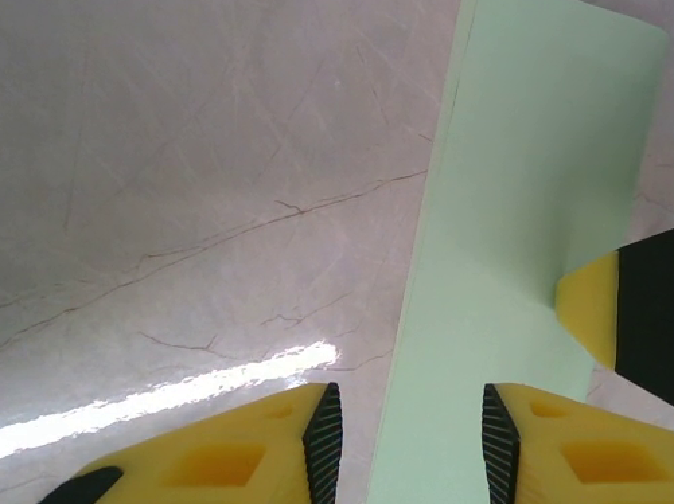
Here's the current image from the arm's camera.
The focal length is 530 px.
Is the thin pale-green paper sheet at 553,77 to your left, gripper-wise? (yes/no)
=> No.
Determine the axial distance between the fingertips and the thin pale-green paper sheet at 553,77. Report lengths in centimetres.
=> Around 12.0 centimetres to go.
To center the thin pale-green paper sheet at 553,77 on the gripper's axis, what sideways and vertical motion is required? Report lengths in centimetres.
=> Shift 5.1 centimetres right and 3.3 centimetres up.
